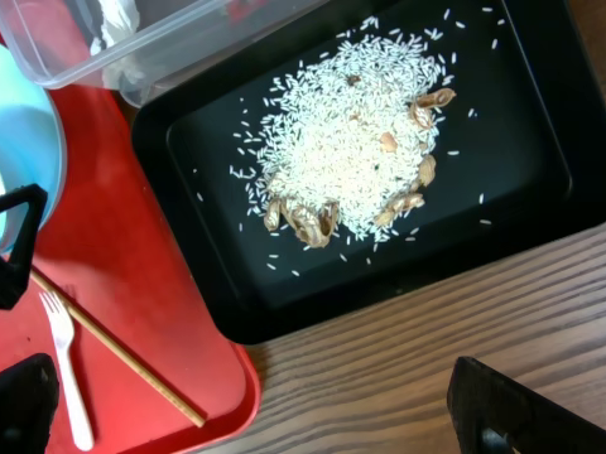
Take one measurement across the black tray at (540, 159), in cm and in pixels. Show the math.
True size ≈ 27.3 cm
Edges: (167, 218), (589, 68)
Size in pixels = √((589 − 167)² + (218 − 68)²) = 448 px
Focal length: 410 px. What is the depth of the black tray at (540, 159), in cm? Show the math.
Depth = focal length × true size ÷ size in pixels = 410 × 27.3 ÷ 448 = 25.0 cm
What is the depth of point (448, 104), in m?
0.27
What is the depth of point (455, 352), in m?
0.30
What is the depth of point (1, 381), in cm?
7.6
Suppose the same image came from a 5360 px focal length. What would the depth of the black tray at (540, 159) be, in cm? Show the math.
Depth = focal length × true size ÷ size in pixels = 5360 × 27.3 ÷ 448 = 326.6 cm
